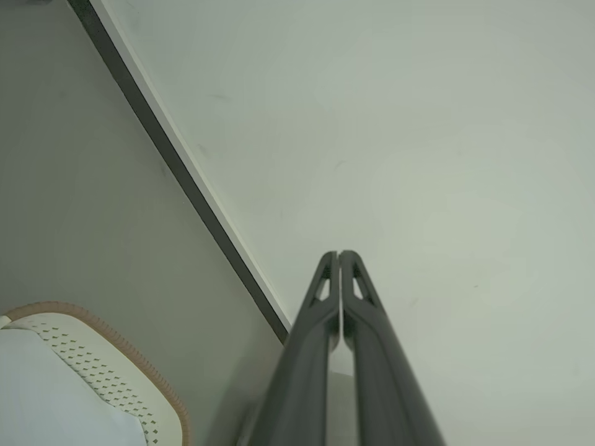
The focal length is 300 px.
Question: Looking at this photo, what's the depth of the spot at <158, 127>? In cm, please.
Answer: 67.6

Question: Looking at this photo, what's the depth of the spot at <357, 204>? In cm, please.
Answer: 66.5

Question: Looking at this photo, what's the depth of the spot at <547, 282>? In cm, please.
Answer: 64.3

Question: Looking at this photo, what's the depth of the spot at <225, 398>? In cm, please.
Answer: 69.1

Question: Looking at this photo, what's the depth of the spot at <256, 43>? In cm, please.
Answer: 55.8

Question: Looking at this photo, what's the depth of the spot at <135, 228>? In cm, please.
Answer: 60.9

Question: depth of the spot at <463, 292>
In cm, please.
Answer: 71.1

